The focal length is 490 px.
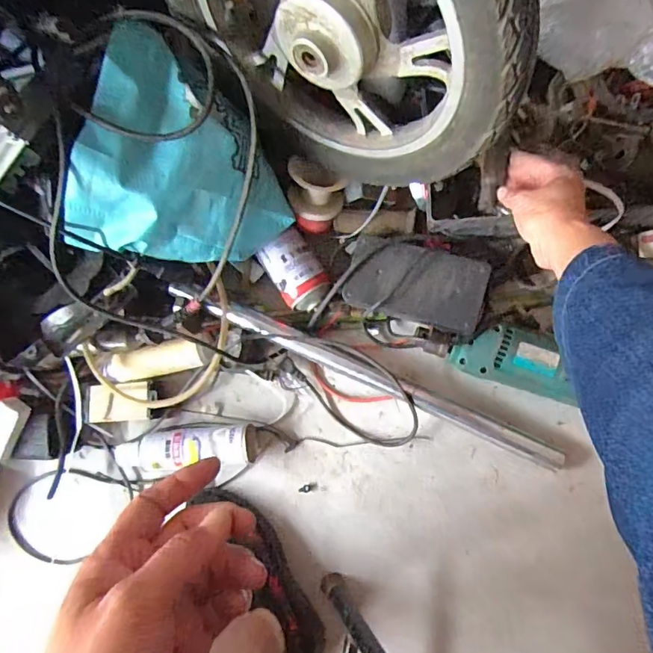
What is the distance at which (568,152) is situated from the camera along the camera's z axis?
55.7 centimetres

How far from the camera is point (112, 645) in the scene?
17.7 cm

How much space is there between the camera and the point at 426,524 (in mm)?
634

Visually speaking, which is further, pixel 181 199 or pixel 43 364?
pixel 43 364

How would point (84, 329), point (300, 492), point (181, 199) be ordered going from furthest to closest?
point (300, 492) → point (84, 329) → point (181, 199)

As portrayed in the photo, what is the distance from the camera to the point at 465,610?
2.022 feet

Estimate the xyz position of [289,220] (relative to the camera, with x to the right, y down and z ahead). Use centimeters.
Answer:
(-4.5, -12.7, 59.1)

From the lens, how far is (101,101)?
1.533 ft

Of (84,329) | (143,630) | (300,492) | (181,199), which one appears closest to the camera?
(143,630)

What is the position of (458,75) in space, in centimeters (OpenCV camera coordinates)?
(10.5, -20.0, 39.1)

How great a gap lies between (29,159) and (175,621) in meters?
0.458

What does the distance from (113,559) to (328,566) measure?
0.486m

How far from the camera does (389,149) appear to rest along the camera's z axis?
19.95 inches

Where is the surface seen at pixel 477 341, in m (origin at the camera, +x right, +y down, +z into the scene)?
(0.181, 0.017, 0.590)

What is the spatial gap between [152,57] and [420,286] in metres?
0.373

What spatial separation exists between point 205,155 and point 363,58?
18.2 cm

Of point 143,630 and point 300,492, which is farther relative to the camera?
point 300,492

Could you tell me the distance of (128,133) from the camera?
1.565 feet

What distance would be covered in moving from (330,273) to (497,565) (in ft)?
1.400

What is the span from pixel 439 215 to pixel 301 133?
185 millimetres

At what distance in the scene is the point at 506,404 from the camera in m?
0.619

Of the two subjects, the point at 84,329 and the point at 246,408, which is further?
the point at 246,408

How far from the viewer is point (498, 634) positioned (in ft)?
1.977
